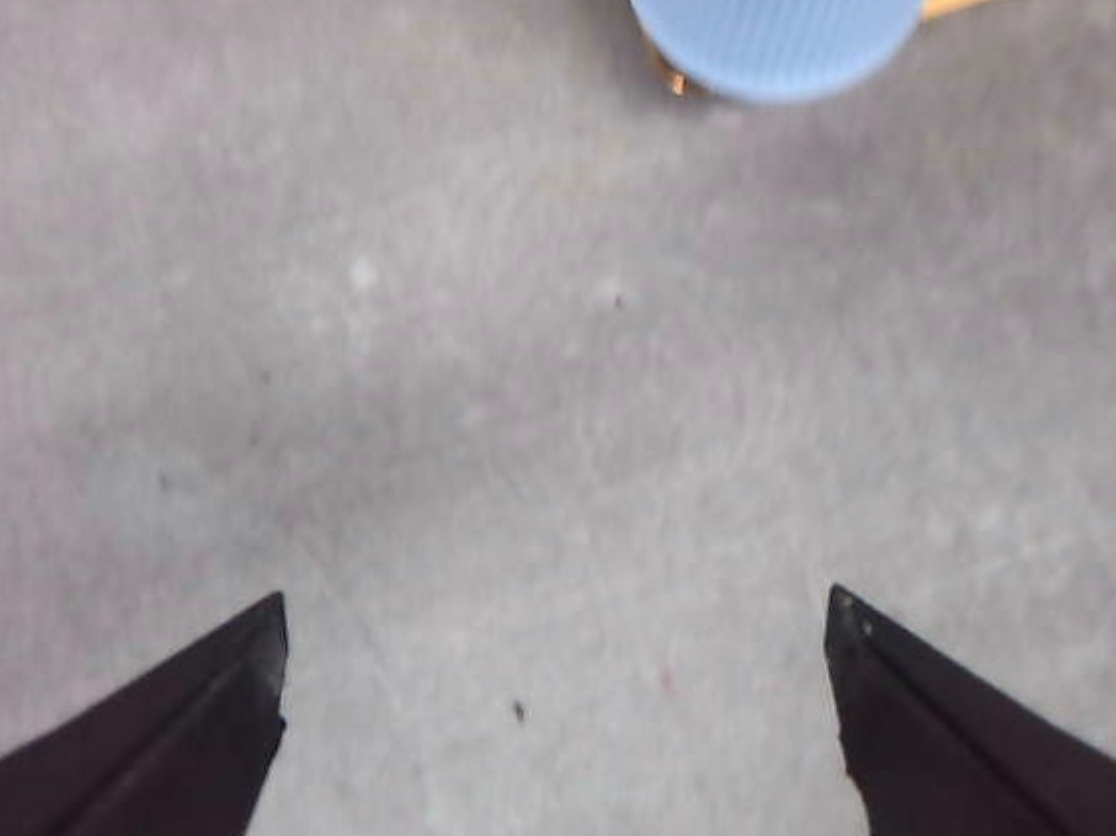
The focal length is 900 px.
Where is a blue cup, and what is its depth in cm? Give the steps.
Position in the image: (769, 12)
Endpoints: (637, 12), (919, 12)
Size in the image = 919 − 637 = 282 px
True size ≈ 7.3 cm
Depth = focal length × true size ÷ size in the image = 900 × 7.3 ÷ 282 = 23.3 cm
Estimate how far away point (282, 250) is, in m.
0.284
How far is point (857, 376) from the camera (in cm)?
27.8
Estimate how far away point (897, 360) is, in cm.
27.9
